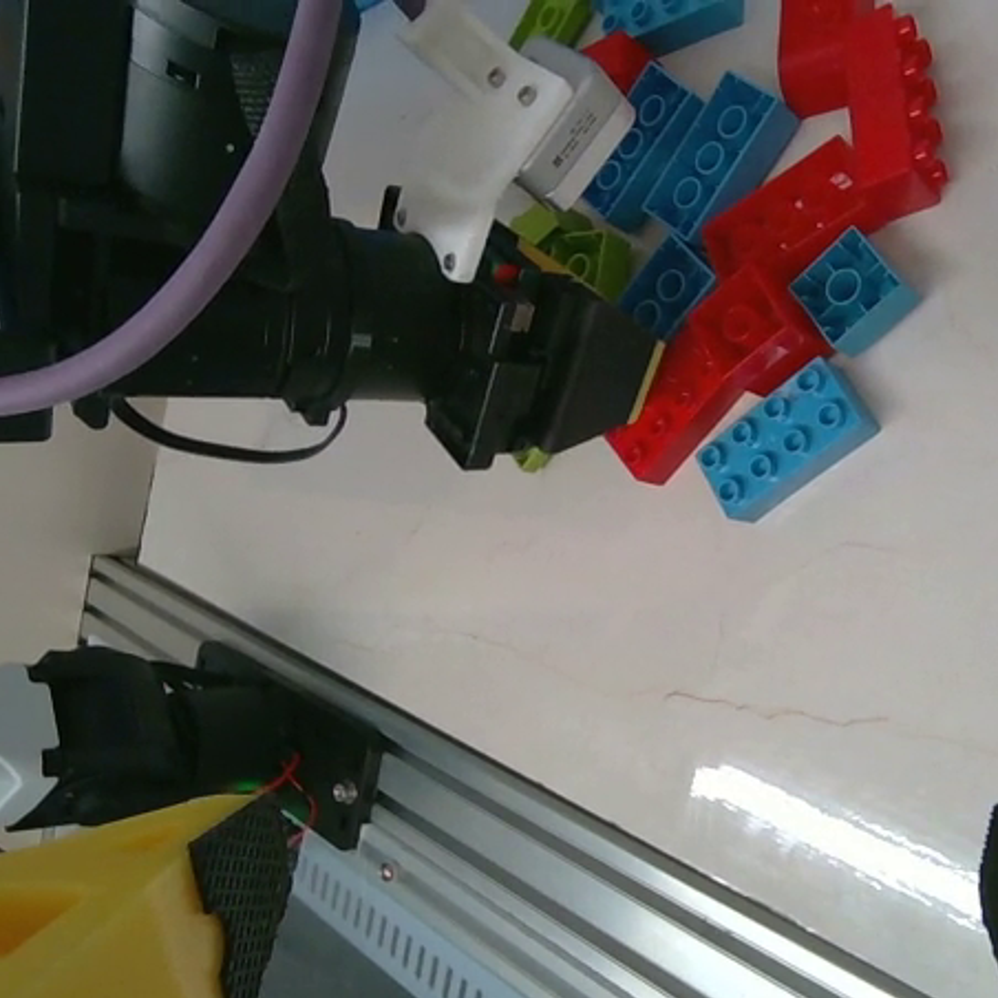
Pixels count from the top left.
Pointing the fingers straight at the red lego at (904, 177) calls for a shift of 93 mm to the right and 47 mm up.
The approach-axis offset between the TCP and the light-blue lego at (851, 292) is 253 mm.
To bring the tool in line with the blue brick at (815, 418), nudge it right.
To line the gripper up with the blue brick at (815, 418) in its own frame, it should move 66 mm to the right and 32 mm down.
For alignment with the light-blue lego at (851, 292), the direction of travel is right.
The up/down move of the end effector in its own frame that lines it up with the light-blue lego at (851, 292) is 8 mm up.
